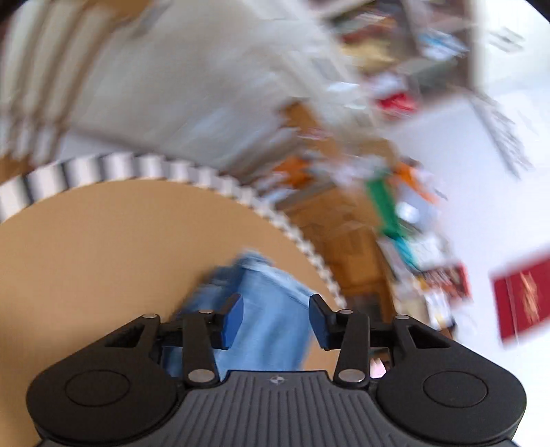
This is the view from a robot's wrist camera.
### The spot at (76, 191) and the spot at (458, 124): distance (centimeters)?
150.2 centimetres

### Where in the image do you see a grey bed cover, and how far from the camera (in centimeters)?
No grey bed cover in view

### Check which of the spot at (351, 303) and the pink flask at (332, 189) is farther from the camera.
Not in frame

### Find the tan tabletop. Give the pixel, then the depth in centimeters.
(103, 261), 21.5 centimetres

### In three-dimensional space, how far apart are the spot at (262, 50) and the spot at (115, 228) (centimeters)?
65.4 centimetres

